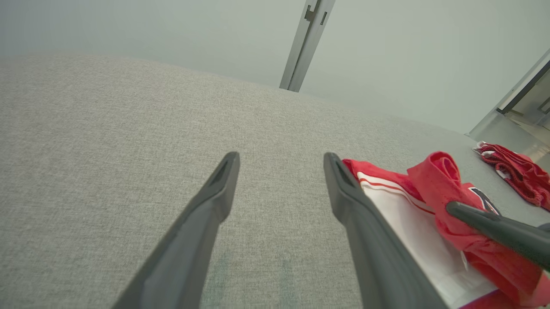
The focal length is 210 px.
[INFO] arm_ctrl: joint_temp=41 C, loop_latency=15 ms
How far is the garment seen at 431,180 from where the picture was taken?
18.3 centimetres
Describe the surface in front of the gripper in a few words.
A flat, grey, textured surface
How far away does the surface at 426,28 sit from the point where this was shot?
67.2 centimetres
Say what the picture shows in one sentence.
A gripper's two dark fingers reach over a grey surface, with red and white fabric on the right and another red cloth item further back.
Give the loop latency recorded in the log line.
15 ms
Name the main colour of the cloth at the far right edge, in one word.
Red
